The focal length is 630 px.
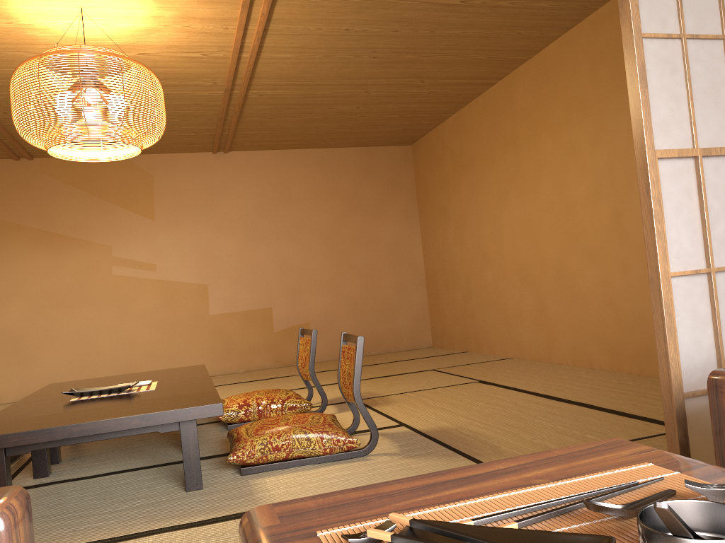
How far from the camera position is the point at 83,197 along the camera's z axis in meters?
6.67

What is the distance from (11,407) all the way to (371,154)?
533 centimetres

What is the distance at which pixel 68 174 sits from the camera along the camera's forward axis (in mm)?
6634

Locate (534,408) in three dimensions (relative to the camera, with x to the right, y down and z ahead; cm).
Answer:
(96, 70, 351)

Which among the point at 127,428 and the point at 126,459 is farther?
the point at 126,459

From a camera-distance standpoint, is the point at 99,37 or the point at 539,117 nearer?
the point at 99,37

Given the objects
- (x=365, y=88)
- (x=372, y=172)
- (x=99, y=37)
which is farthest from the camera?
(x=372, y=172)

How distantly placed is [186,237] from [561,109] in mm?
4166

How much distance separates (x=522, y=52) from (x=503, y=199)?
132cm

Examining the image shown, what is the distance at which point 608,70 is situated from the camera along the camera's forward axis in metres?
4.23

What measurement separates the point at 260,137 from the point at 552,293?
3.46m

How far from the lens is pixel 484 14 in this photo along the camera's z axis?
4165 millimetres

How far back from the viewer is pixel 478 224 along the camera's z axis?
6242 millimetres

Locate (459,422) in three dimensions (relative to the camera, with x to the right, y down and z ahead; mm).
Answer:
(519, 738, 3343)

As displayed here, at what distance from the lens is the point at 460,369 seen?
5424 millimetres

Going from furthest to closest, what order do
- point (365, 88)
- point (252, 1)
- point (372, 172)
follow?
point (372, 172) > point (365, 88) > point (252, 1)

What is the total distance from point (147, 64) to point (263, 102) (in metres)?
1.27

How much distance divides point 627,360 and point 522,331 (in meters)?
1.37

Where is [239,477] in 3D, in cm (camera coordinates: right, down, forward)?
(-53, 84, 271)

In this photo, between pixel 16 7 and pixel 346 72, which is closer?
pixel 16 7

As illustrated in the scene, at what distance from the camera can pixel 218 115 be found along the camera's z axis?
575 centimetres

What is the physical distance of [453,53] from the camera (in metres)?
4.81

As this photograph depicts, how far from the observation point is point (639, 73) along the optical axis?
59.5 inches
